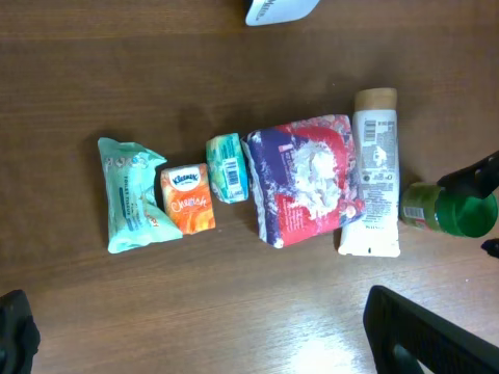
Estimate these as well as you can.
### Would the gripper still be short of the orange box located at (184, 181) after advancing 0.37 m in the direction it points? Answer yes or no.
no

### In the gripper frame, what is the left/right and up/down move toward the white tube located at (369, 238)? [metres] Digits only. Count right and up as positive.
0.218, -0.178

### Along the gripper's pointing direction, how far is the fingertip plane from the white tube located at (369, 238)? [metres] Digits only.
0.291

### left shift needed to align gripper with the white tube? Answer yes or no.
no

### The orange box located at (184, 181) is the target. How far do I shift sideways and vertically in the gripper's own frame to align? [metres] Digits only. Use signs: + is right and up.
-0.018, -0.090

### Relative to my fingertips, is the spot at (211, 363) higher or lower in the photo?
lower

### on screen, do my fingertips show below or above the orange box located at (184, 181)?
below

